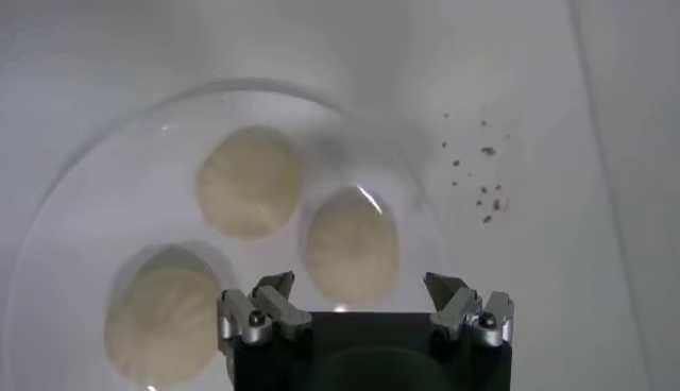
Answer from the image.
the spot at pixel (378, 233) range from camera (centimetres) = 30.5
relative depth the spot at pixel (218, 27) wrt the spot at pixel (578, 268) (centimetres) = -5.6
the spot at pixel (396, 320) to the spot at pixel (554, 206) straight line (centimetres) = 26.5
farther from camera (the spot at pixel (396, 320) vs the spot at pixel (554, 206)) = spot at pixel (554, 206)
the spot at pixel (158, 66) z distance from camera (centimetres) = 27.8
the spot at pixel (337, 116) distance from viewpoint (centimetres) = 29.7
